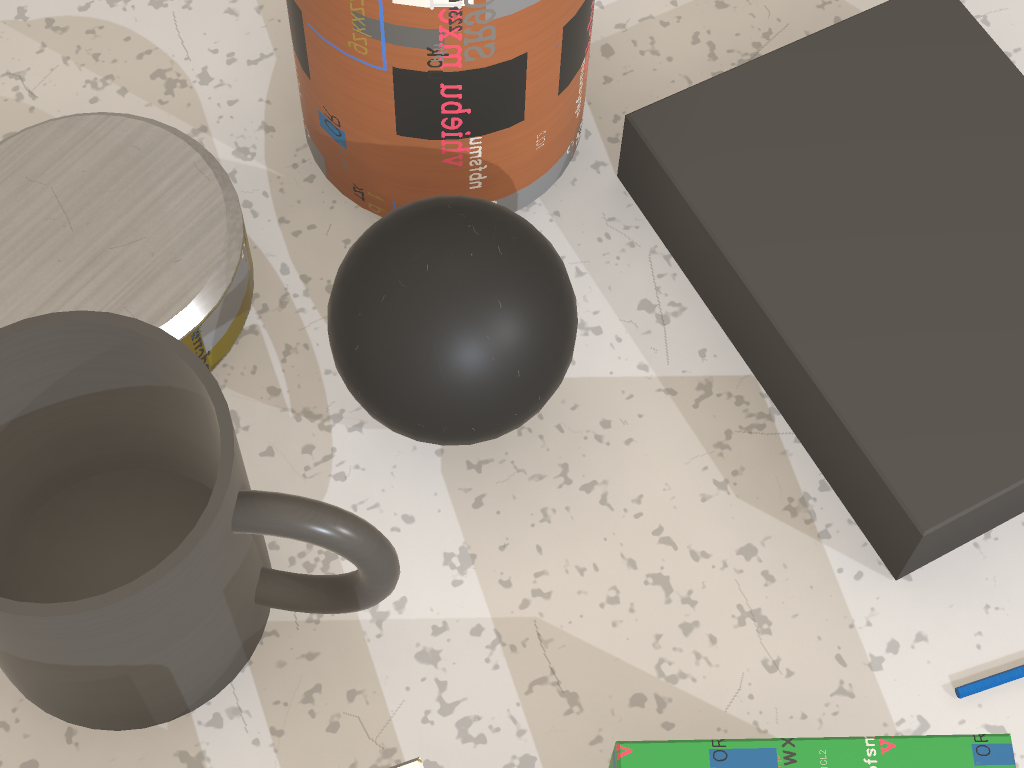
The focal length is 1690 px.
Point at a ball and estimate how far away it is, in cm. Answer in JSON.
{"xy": [452, 320], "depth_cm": 41.7}
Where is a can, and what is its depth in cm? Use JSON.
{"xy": [123, 229], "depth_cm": 46.0}
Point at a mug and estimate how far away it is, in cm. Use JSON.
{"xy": [127, 503], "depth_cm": 45.5}
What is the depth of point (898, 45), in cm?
50.0
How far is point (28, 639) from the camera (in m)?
0.370
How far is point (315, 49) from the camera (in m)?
0.448
